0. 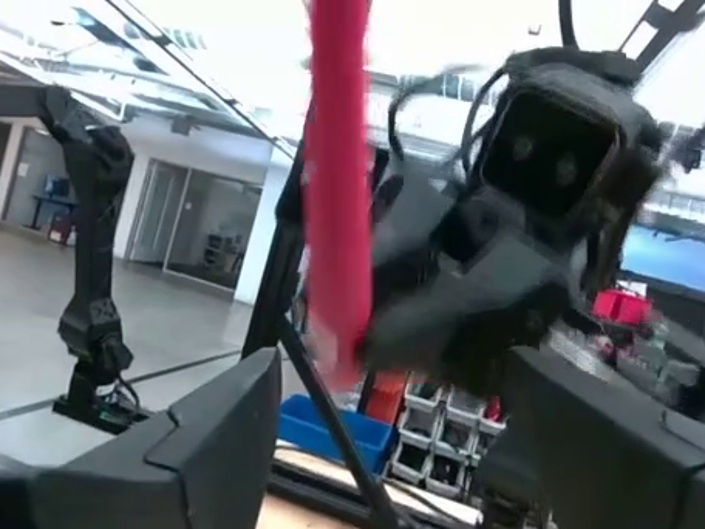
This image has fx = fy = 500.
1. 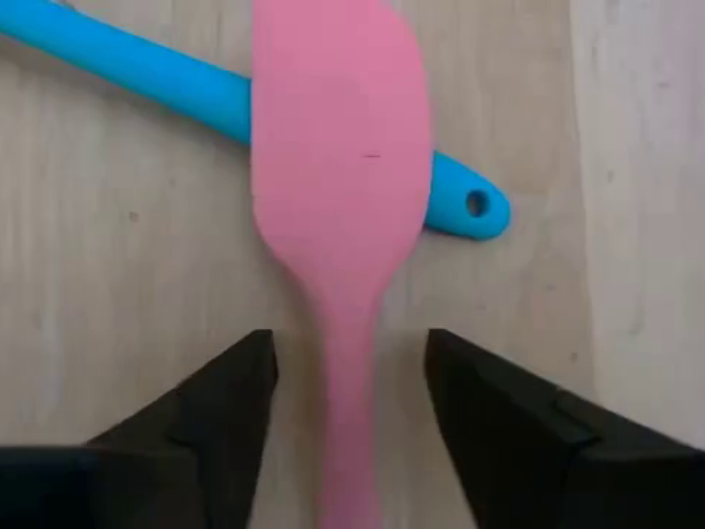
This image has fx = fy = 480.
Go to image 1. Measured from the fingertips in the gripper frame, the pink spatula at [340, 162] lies 0.4 cm left, 4.4 cm up and 1.1 cm back.
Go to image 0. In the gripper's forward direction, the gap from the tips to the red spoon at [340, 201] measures 1.5 cm.
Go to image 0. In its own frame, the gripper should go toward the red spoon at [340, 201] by 1.1 cm left and 3.3 cm up.
